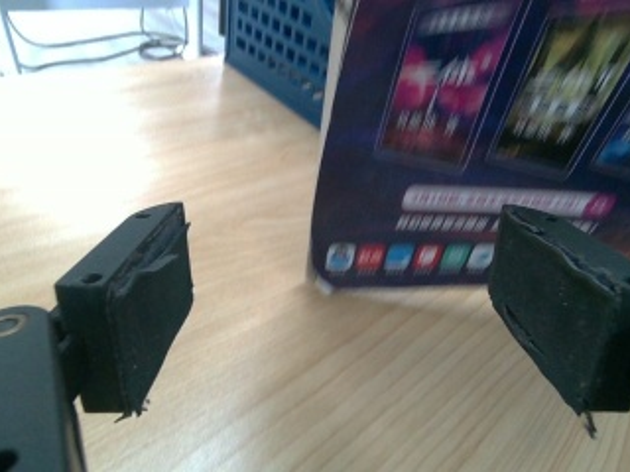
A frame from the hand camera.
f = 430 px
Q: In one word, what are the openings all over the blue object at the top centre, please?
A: Holes
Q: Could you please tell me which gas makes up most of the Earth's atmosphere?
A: Nitrogen
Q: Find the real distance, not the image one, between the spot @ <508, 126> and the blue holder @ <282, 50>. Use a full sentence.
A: Going straight from the spot @ <508, 126> to the blue holder @ <282, 50> covers 29.2 cm.
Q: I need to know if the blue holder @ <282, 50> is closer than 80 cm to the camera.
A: yes
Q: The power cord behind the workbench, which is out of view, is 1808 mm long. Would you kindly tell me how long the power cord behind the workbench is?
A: 1808 mm
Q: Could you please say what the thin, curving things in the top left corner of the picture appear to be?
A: They appear to be cables.
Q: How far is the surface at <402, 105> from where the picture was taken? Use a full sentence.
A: From the viewpoint of this photo, the surface at <402, 105> is 16.2 cm away.
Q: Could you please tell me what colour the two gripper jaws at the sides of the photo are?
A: Black
